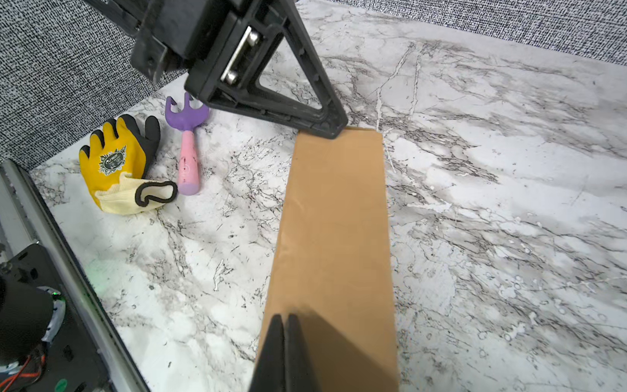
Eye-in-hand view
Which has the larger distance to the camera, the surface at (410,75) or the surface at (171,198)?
the surface at (410,75)
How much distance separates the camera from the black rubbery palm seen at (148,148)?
approximately 34.1 centimetres
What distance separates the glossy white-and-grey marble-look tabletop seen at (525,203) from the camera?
approximately 31.0 centimetres
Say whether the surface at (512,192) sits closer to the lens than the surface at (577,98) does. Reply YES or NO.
YES
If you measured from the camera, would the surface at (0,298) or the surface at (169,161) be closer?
the surface at (0,298)
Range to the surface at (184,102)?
approximately 40.1 centimetres
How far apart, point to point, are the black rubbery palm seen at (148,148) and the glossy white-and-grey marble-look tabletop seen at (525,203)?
approximately 47.4 centimetres
